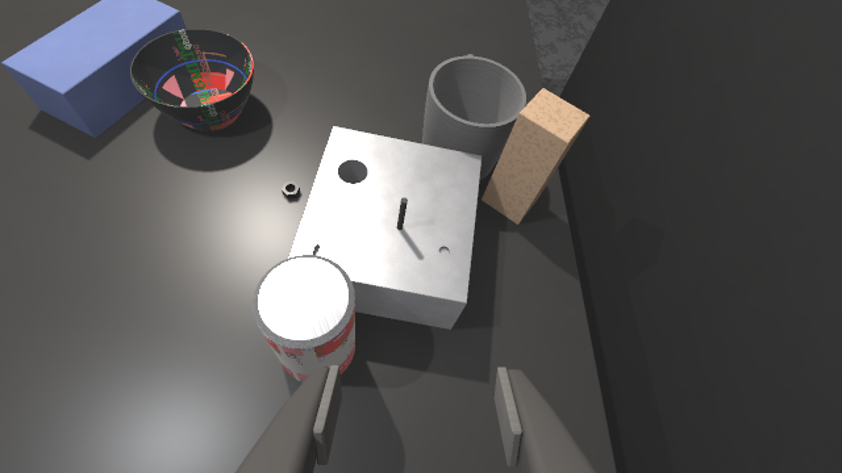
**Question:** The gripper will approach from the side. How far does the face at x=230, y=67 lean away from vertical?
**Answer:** roughly 26 degrees

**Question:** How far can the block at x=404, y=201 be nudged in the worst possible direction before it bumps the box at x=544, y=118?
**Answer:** roughly 17 mm

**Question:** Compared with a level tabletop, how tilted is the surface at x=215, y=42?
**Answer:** roughly 75 degrees

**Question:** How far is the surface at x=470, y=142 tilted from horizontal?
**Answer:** roughly 88 degrees

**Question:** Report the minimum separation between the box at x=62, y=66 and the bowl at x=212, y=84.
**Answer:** roughly 10 mm

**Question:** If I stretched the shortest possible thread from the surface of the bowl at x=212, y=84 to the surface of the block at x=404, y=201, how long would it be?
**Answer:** roughly 107 mm

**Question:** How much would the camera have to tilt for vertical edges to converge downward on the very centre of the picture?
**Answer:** roughly 30 degrees

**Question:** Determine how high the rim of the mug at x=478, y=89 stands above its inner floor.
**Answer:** roughly 93 mm

